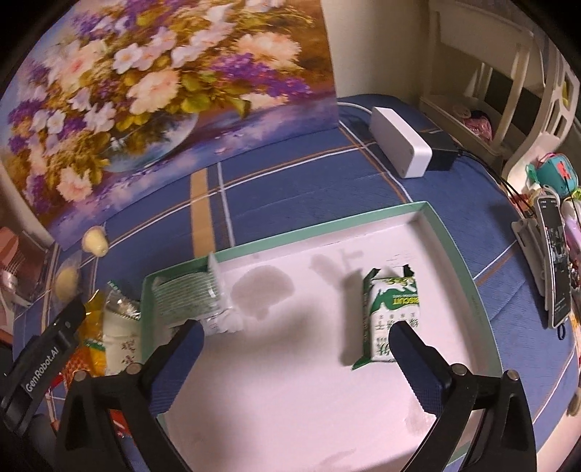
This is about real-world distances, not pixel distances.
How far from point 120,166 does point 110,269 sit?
0.153 m

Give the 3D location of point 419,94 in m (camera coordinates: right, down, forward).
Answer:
(0.294, -0.378, 0.360)

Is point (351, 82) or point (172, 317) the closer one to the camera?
point (172, 317)

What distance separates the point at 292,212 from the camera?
0.236 m

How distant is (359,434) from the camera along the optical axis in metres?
0.129

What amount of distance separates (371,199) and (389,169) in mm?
64

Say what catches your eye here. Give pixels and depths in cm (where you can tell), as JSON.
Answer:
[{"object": "pale green pack", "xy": [189, 296], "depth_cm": 16.3}, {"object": "green biscuit pack", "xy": [390, 309], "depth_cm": 15.0}, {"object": "stand", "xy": [531, 253]}]

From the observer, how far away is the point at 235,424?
0.143 meters

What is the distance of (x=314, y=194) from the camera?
0.800 ft

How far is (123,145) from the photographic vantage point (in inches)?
8.59

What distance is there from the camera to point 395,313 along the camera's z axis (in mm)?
149

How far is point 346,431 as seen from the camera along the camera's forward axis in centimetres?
13.3

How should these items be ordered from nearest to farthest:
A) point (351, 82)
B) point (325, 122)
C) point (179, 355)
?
1. point (179, 355)
2. point (325, 122)
3. point (351, 82)

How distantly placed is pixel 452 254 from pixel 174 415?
0.300 metres

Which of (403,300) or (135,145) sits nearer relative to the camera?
(403,300)

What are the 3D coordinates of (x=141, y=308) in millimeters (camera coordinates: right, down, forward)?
(-144, 50, 170)

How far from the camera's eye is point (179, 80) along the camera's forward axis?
18.7cm

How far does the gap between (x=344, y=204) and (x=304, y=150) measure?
0.366 ft
